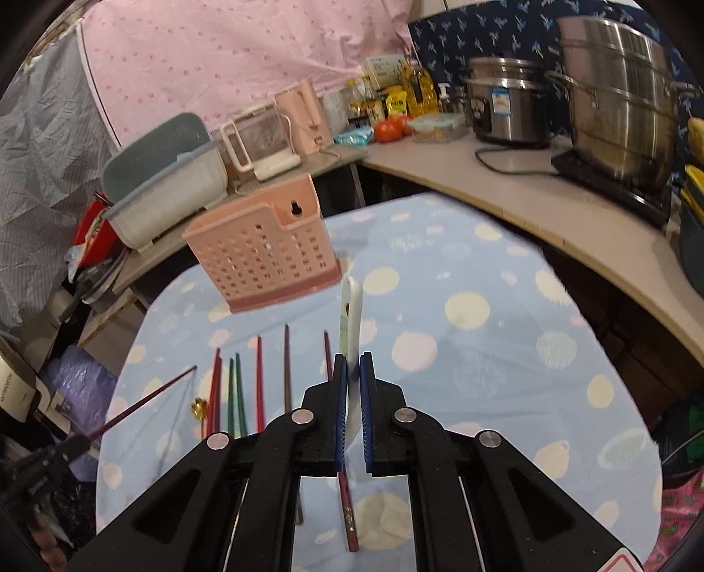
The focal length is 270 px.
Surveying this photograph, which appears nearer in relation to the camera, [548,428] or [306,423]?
[306,423]

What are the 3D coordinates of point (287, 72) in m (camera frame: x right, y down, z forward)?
(-0.245, -0.824, 0.731)

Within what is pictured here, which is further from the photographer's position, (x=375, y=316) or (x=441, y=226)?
(x=441, y=226)

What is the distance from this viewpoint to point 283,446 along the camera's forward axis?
58 millimetres

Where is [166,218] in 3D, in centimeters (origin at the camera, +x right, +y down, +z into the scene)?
(-52.9, -21.8, 61.4)

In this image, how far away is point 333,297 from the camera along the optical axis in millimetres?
362

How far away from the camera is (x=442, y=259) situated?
363mm

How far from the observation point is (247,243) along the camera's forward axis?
12.72 inches

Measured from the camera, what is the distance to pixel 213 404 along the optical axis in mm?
276

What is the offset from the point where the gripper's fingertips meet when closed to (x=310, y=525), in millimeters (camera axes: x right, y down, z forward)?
(-37, 152, 34)

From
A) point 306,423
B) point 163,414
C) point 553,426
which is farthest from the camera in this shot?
point 163,414

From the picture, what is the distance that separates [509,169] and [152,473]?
0.794 meters

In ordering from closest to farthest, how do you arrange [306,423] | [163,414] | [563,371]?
[306,423], [563,371], [163,414]

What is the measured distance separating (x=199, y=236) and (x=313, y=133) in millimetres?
631

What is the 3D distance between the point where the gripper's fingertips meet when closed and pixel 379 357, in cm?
15.2

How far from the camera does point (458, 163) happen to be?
0.535 meters

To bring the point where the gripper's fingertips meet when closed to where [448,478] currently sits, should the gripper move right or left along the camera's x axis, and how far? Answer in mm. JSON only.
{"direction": "right", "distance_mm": 19}

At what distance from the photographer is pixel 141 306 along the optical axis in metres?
0.636

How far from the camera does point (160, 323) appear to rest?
1.427 feet

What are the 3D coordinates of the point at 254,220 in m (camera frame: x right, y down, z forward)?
(-0.118, -0.090, 0.301)

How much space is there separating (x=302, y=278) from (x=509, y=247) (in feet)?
0.996

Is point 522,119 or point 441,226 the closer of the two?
point 441,226

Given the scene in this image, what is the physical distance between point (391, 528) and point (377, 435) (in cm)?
16.6

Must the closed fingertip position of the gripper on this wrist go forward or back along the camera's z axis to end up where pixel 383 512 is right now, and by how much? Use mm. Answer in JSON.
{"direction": "forward", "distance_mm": 34}

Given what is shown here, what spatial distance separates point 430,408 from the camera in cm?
22.1

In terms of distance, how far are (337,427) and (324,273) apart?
31.5 cm

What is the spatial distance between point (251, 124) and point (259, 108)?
0.231m
